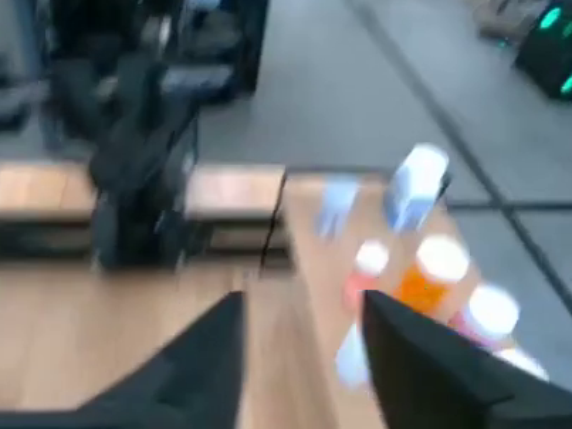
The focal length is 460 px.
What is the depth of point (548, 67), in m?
2.900
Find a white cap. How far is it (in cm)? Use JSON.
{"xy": [371, 260], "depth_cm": 39.3}
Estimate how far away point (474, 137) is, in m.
2.417
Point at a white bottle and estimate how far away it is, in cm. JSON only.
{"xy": [412, 193], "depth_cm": 46.7}
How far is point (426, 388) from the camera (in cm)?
7.3
